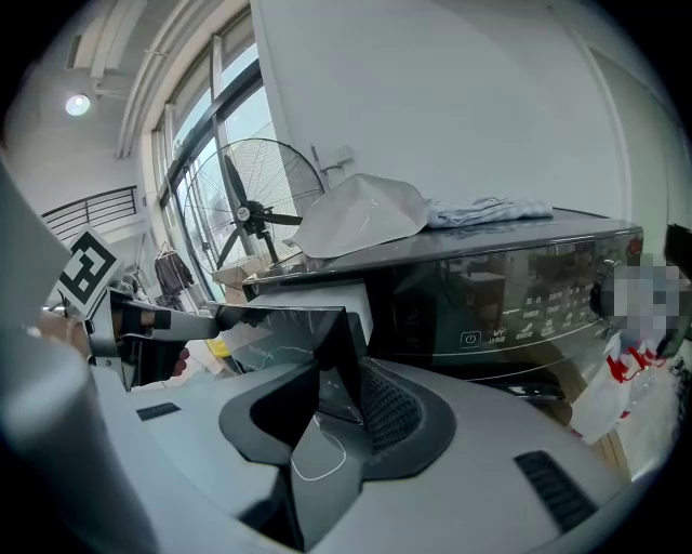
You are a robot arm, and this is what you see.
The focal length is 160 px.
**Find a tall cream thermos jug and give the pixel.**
I'd need a view that shows the tall cream thermos jug, and this one doesn't.

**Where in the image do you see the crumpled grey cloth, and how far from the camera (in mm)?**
column 487, row 209, 164 mm

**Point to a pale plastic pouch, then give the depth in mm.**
column 362, row 218, 186 mm

